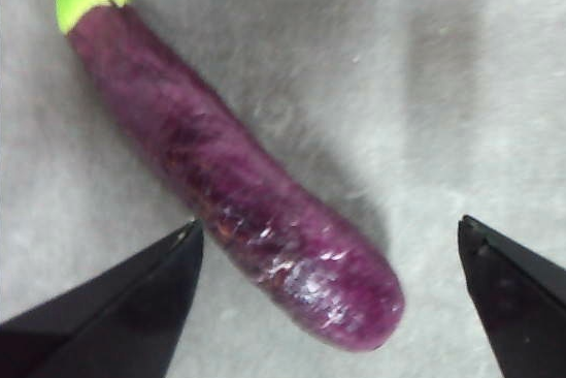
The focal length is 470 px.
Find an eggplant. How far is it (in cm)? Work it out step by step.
Location: (227, 169)
Endpoints: (57, 1), (386, 338)
Apparent span = sqrt((386 - 57)**2 + (338 - 1)**2) = 471 px
Real span ~ 15.7 cm
Distance from the camera = focal length * real span / apparent span = 470 * 15.7 / 471 = 15.7 cm
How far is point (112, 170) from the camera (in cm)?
17.3
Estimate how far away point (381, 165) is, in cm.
19.9
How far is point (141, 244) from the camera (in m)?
0.175
